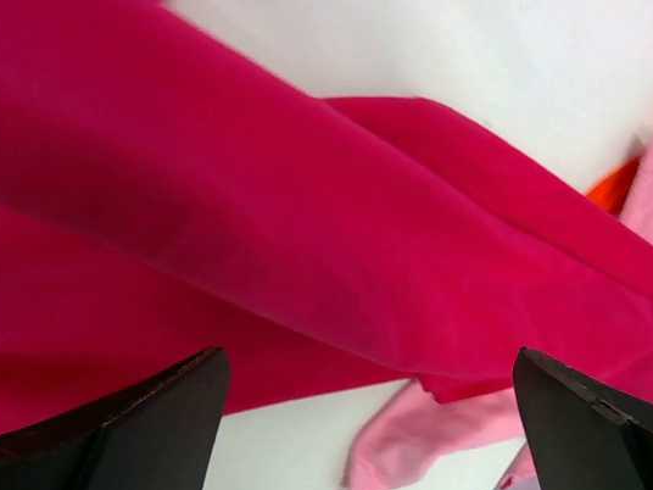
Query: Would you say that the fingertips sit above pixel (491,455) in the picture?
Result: Yes.
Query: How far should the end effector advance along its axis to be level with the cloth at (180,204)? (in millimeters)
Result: 61mm.
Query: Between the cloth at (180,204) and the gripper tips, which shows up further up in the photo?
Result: The cloth at (180,204).
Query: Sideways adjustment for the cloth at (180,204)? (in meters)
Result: 0.071m left.
